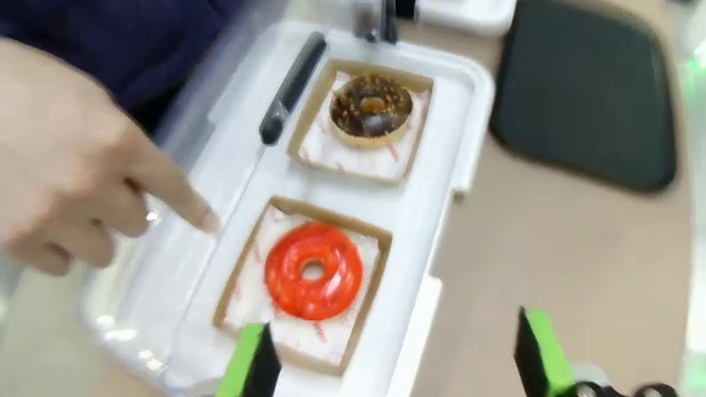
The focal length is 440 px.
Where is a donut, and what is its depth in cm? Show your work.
Position in the image: (325, 296)
Edge pixels: (270, 295), (357, 251)
Apparent size = sqrt((357 - 270)^2 + (295 - 251)^2) = 97 px
Real size: about 8.9 cm
Distance from the camera = focal length * real size / apparent size = 440 * 8.9 / 97 = 40.4 cm
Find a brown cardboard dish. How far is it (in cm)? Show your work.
Position in the image: (416, 83)
Edge pixels: (305, 107), (422, 133)
Apparent size = sqrt((422 - 305)^2 + (133 - 107)^2) = 120 px
Real size: about 13.4 cm
Distance from the camera = focal length * real size / apparent size = 440 * 13.4 / 120 = 49.1 cm
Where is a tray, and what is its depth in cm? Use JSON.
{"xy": [149, 307], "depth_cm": 41.3}
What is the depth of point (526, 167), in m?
0.475
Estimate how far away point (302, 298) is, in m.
0.379
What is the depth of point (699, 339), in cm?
49.6
